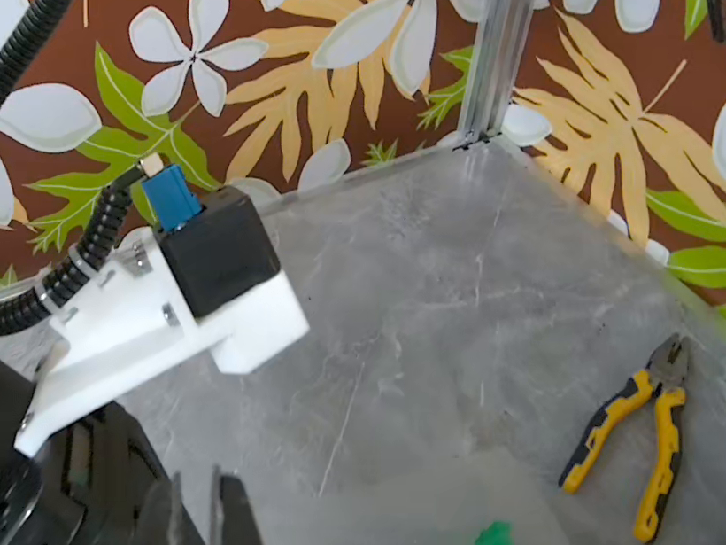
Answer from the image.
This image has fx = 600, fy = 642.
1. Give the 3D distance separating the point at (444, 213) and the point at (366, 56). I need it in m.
0.182 meters
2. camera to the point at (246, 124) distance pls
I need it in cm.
65.2 centimeters
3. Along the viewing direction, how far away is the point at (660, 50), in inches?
24.5 inches
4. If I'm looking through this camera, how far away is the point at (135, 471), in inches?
7.1 inches
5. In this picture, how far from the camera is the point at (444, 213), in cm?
70.6 centimeters
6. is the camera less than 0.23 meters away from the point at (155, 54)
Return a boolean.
false
